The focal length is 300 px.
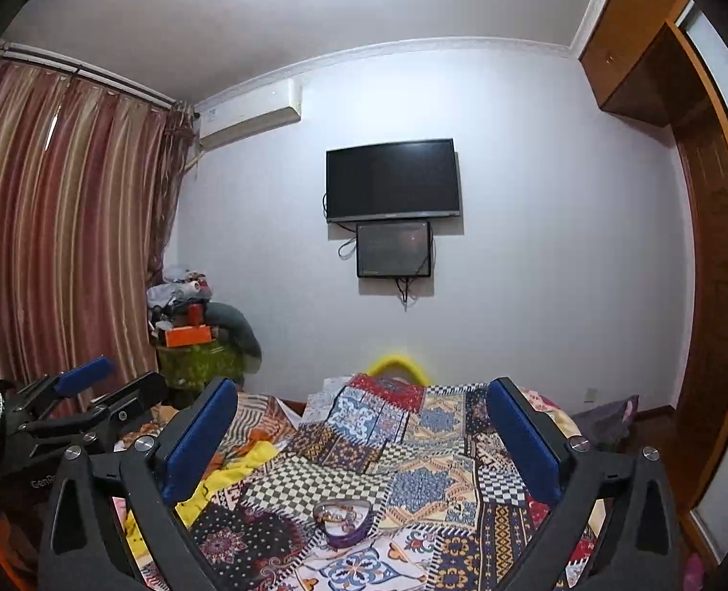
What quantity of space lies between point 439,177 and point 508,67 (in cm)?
98.8

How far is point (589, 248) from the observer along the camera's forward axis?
129.4 cm

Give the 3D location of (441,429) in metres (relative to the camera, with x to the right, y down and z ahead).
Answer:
(0.228, 0.391, 0.787)

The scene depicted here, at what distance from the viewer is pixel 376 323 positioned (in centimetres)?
165.6

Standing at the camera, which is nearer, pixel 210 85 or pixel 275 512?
pixel 275 512

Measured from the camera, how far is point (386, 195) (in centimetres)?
151.2

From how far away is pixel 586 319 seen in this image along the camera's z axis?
4.357 feet

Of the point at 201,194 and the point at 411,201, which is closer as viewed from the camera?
the point at 411,201

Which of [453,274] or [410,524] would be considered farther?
[453,274]

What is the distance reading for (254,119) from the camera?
165.2cm

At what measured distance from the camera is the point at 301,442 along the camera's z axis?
699 mm

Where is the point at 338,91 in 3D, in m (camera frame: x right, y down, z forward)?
(-0.161, -1.330, 1.602)

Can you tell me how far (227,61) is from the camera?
4.686 feet

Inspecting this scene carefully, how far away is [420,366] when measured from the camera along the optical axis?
1.61 m

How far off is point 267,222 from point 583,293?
76.82 inches

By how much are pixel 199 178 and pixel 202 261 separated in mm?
678

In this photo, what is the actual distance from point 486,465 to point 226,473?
58.9cm

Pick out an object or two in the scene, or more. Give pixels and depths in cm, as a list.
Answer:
- cluttered green stand (200,355): 150.0 cm
